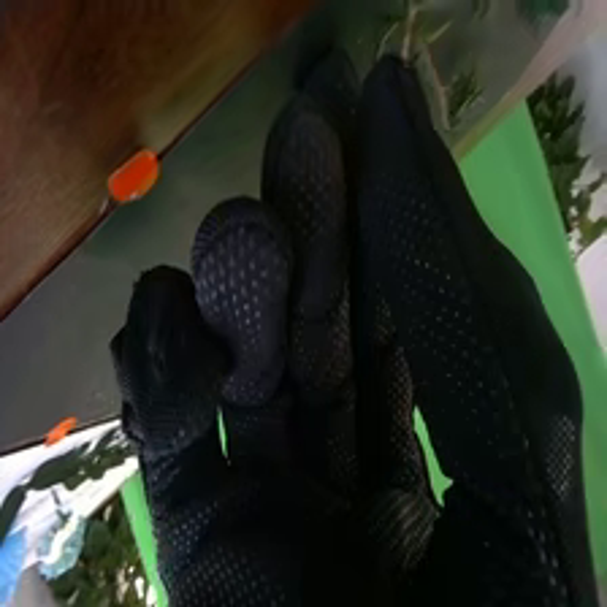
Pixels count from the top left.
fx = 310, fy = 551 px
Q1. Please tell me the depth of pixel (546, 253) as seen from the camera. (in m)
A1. 1.24 metres

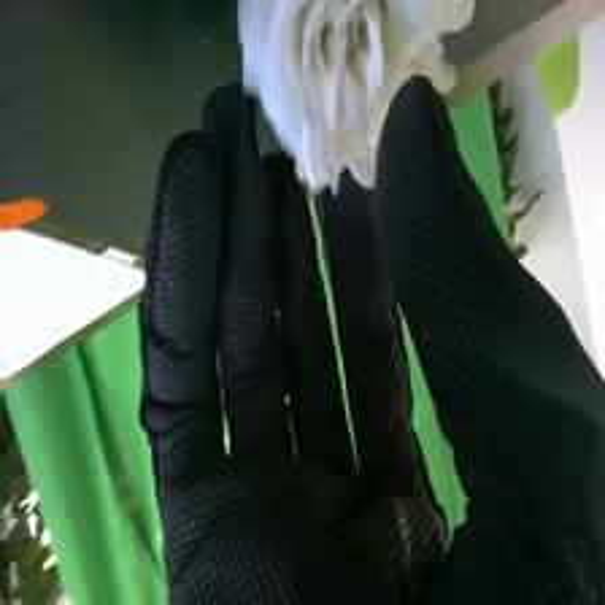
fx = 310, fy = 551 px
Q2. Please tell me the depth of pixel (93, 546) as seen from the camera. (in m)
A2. 1.11 metres

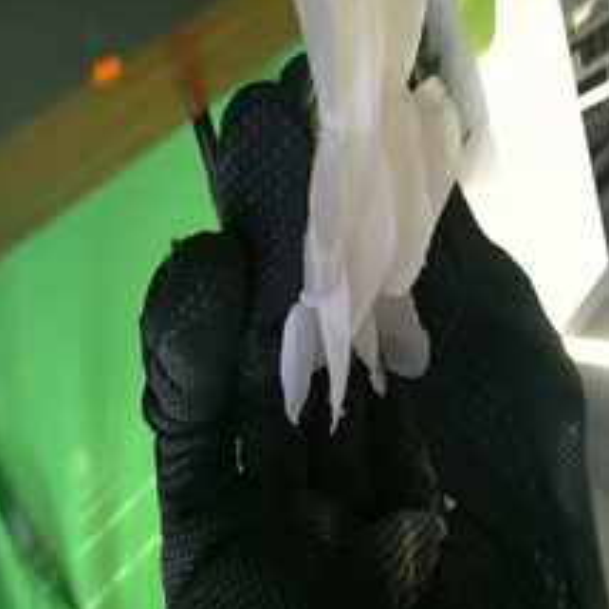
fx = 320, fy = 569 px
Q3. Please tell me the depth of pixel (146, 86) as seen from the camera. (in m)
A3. 0.26 metres

